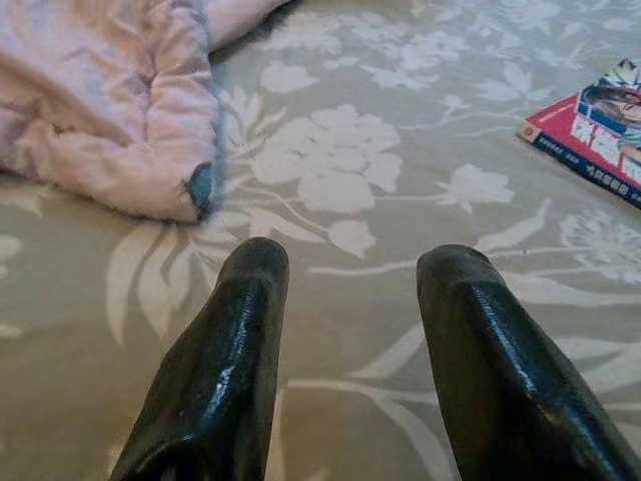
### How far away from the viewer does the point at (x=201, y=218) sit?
Approximately 25.5 centimeters.

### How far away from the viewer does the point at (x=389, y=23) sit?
Approximately 43.1 centimeters.

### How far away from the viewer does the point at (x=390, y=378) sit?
Approximately 20.7 centimeters.

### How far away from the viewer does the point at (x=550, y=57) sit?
Approximately 39.6 centimeters.

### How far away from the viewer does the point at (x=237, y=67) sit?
Approximately 36.6 centimeters.

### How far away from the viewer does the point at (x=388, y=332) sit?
Approximately 21.7 centimeters.

